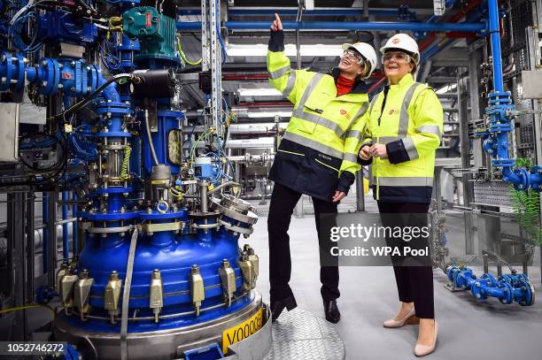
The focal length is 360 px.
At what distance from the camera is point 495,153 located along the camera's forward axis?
2.73 meters

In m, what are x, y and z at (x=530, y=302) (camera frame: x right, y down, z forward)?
(1.53, 0.72, 2.13)

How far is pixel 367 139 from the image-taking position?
6.64 feet

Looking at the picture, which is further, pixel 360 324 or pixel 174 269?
pixel 360 324

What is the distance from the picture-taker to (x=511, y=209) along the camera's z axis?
300 cm

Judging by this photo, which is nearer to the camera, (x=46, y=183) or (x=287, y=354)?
(x=287, y=354)

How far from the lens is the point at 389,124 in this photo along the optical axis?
1866 mm

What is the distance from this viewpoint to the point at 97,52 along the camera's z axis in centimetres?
208

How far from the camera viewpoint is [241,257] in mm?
1780

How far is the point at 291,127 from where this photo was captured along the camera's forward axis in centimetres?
199

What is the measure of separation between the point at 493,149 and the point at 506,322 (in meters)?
1.28

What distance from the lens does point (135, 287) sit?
4.70ft

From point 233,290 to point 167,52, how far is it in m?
1.23

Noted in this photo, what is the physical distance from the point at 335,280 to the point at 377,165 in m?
0.70

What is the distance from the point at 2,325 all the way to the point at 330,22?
3731mm

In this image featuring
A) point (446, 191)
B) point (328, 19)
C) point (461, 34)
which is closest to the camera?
point (461, 34)

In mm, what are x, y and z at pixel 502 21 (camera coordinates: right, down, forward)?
(2158, -1477, 3387)

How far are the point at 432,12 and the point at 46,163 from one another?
418 cm

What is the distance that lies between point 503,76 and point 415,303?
9.10 ft

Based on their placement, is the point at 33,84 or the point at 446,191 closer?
the point at 33,84

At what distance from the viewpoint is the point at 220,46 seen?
8.48 feet

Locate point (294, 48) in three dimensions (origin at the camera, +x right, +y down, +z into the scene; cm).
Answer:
(30, -166, 457)

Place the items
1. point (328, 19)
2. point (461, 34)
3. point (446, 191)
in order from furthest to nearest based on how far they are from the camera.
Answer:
point (446, 191) > point (328, 19) > point (461, 34)
